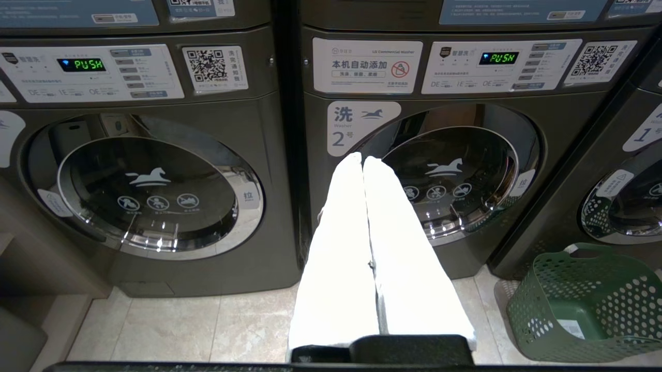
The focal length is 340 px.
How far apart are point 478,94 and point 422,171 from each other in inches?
9.60

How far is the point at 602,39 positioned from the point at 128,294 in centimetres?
157.0

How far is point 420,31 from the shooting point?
1.888ft

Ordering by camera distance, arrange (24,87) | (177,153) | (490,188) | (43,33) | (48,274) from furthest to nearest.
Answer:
(48,274) > (490,188) > (177,153) > (24,87) > (43,33)

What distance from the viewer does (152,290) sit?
124.4cm

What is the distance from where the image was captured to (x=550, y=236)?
1129 mm

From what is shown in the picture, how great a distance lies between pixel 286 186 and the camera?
36.08 inches

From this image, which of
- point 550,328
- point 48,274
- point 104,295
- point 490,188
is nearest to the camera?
point 490,188

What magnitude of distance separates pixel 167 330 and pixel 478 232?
113.2cm

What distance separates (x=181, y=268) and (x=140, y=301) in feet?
1.17

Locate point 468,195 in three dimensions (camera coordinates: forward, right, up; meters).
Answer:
(0.960, 0.381, -0.015)

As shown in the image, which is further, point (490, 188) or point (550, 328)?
point (550, 328)

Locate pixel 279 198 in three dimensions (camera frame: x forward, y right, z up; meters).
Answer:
(0.931, -0.144, -0.022)

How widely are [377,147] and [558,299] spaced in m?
1.04

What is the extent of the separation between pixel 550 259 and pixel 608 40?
2.406 ft

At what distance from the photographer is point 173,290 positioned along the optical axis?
4.078 feet

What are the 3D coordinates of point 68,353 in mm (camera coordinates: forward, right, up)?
(1189, -924, -571)

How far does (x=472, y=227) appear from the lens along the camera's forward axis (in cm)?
105.8

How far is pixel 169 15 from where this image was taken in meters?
0.53

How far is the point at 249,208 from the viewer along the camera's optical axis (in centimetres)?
93.0

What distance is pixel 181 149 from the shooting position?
0.76 metres

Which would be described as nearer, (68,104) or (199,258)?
(68,104)

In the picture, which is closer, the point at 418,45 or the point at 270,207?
the point at 418,45
